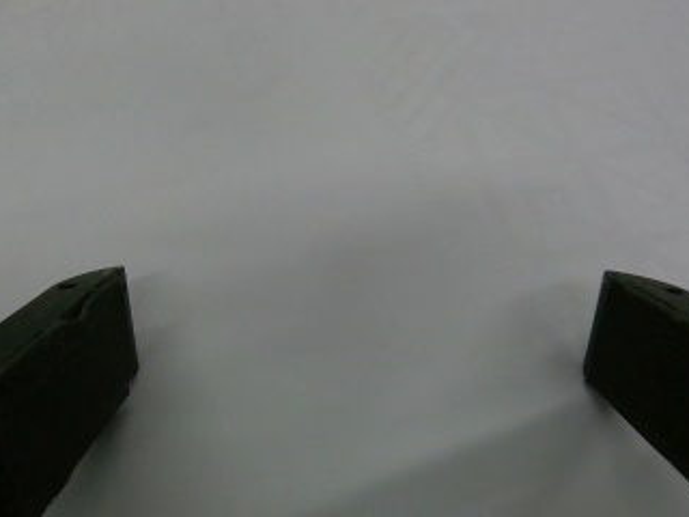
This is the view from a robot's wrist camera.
Find the depth of point (328,138). Roughly is fine. Answer: Somewhere near 0.13 m.
Of point (405,194) and point (207,408), which lies nearer to the camera? Answer: It looks like point (207,408) is nearer.
What is the depth value of point (138,85)? Roughly is fine. Answer: The depth is 0.14 m.
which is deeper point (220,63) or point (354,300) Answer: Point (220,63) sits farther back.
